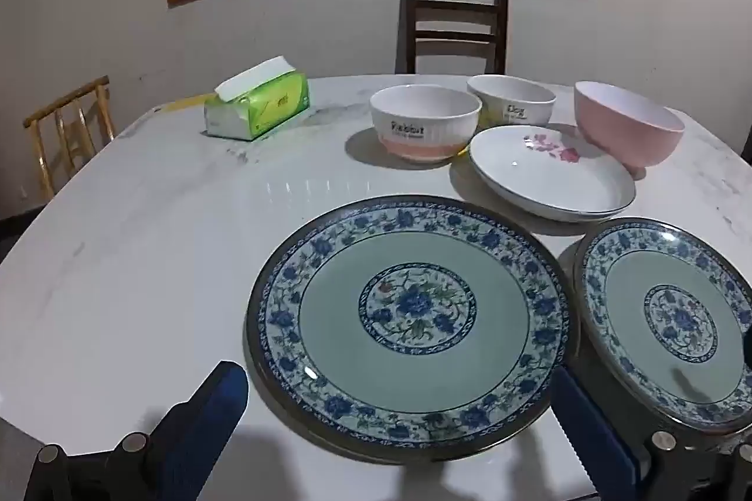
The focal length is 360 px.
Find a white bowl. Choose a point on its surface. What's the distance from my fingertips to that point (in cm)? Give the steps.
Where the fingertips would meet: at (398, 354), depth: about 13.1 cm
White bowl: at (421, 122), depth: about 30.8 cm
Ahead = object depth - fingertip depth = 30.8 - 13.1 = 17.7 cm
Right of the fingertips: about 2.1 cm
Down from the fingertips: about -15.8 cm
Total distance = sqrt(ahead^2 + right^2 + down^2) = sqrt(17.7^2 + 2.1^2 + (-15.8)^2) = 23.8 cm
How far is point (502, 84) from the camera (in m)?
0.441
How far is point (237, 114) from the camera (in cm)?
40.6
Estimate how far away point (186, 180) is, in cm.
36.1
